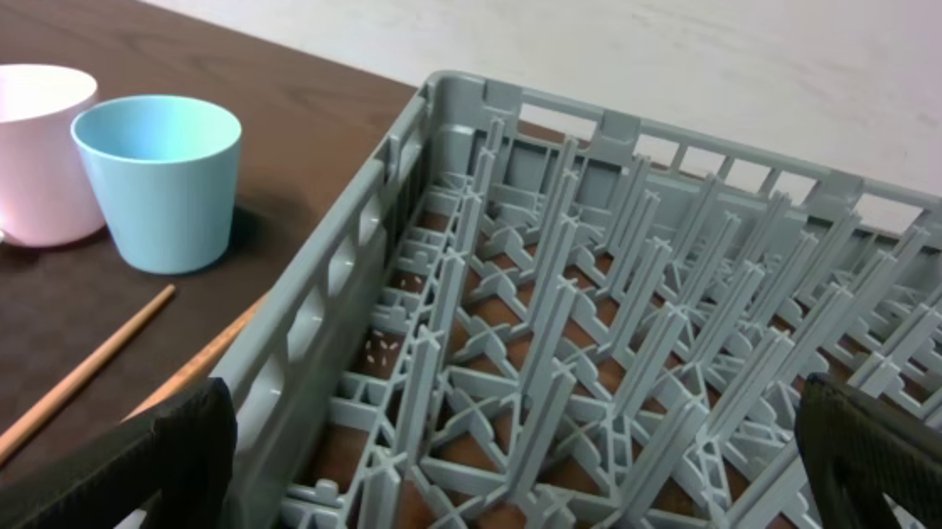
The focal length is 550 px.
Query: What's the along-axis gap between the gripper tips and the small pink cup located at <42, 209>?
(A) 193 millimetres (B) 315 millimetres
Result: (A) 193 millimetres
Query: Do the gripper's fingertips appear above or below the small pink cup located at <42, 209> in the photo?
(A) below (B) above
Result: (A) below
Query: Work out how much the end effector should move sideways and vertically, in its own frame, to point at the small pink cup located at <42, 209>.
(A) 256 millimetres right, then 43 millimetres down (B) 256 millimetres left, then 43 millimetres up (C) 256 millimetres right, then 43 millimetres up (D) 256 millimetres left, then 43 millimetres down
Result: (D) 256 millimetres left, then 43 millimetres down
